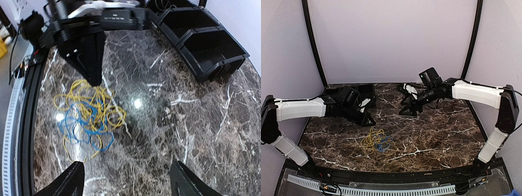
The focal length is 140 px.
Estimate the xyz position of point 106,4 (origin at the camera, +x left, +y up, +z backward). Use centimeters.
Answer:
(2.2, 10.5, -13.2)

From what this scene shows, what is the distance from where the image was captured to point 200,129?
27.2cm

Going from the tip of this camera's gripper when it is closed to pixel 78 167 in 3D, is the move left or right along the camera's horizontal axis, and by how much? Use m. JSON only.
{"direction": "left", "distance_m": 0.034}

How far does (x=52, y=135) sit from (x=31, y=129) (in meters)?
0.07

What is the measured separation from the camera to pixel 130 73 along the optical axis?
353 mm

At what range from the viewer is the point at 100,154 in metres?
0.27

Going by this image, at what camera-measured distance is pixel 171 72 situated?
0.35 m

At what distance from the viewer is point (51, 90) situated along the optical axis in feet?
1.14

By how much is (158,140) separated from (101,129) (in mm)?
123

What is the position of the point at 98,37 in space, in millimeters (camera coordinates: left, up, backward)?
(40, 87, -184)

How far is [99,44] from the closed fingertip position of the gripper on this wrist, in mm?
165

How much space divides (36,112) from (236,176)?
52.0 centimetres

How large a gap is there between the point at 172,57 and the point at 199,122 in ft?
0.64

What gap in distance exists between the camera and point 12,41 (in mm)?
515

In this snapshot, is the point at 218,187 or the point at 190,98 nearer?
the point at 218,187

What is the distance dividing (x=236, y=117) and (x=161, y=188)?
247 mm

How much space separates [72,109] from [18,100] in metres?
0.20

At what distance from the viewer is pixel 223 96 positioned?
0.995ft

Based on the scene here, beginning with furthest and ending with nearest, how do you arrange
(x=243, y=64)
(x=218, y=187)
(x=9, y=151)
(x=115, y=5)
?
(x=243, y=64) → (x=9, y=151) → (x=218, y=187) → (x=115, y=5)

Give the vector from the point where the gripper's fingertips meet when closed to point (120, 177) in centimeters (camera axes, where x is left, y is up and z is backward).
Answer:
(1.2, -10.1, -14.9)

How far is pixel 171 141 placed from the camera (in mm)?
268

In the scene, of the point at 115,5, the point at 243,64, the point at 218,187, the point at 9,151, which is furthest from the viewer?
the point at 243,64

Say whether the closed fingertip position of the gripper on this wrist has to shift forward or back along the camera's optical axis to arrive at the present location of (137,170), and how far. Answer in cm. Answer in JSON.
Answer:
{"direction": "forward", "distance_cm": 15.3}

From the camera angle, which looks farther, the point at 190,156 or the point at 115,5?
the point at 190,156

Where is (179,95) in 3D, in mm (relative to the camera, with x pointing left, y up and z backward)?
(-125, 6, -314)

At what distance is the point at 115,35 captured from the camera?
43.0 centimetres

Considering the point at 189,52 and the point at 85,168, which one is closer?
the point at 85,168
